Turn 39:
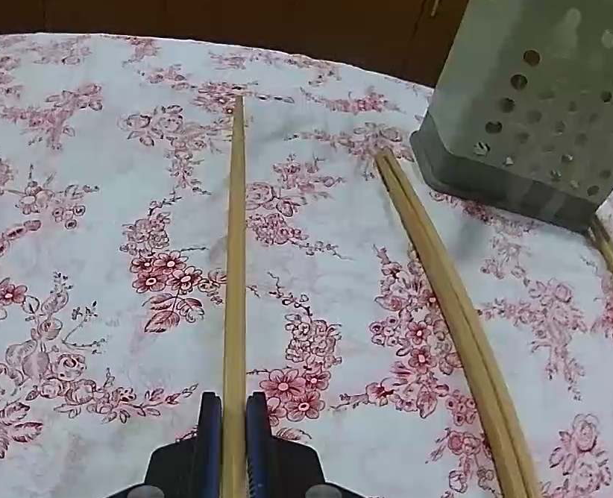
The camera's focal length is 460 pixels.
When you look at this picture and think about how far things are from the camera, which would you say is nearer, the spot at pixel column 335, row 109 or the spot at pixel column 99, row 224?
the spot at pixel column 99, row 224
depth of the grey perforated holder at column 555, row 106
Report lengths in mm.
205 mm
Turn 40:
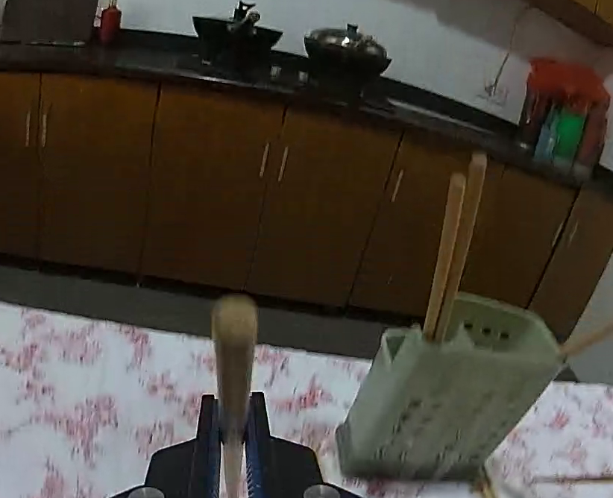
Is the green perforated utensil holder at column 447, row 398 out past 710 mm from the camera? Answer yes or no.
no
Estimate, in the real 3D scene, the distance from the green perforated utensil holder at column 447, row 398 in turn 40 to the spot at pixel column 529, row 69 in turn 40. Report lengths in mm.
2152 mm
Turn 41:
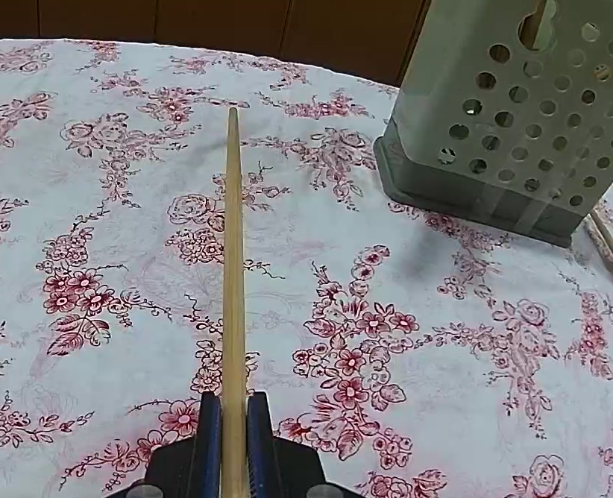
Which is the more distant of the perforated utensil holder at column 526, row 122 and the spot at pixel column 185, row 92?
the spot at pixel column 185, row 92
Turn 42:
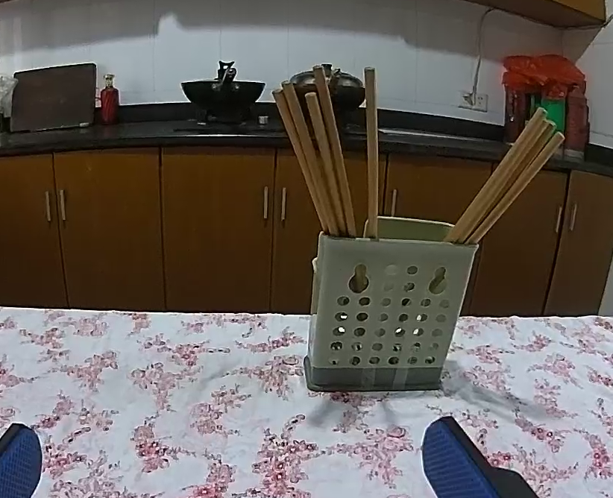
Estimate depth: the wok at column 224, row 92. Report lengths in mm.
1549 mm
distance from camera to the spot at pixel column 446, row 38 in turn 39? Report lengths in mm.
1316 mm
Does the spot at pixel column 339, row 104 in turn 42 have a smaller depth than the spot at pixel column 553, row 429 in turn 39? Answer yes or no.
no
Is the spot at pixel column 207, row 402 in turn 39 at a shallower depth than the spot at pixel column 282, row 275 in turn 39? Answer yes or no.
yes
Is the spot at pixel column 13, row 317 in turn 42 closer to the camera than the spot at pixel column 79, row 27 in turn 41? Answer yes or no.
yes
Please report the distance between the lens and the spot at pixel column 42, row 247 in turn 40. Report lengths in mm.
1419 mm
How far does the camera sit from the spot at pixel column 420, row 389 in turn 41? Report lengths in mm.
151 mm
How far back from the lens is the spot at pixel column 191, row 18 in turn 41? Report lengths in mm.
1205 mm
